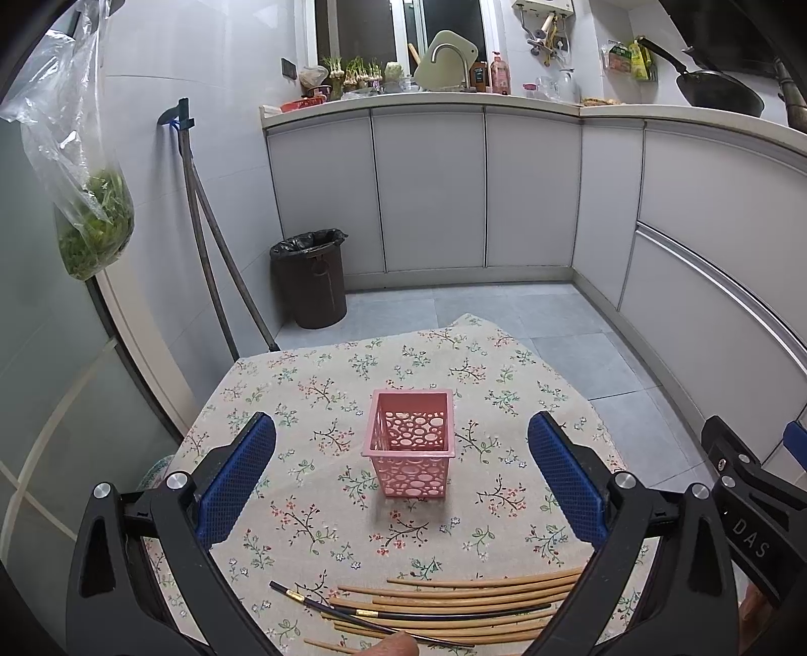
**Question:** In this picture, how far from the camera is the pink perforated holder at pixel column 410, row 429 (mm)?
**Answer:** 331 mm.

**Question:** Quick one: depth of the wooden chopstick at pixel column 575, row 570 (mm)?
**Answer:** 196 mm.

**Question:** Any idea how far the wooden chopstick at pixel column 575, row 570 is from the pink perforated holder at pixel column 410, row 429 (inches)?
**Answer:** 9.5 in.

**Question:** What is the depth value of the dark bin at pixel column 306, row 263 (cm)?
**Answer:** 94.7 cm.

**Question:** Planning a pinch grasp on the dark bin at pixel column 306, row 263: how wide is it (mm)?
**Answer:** 229 mm.

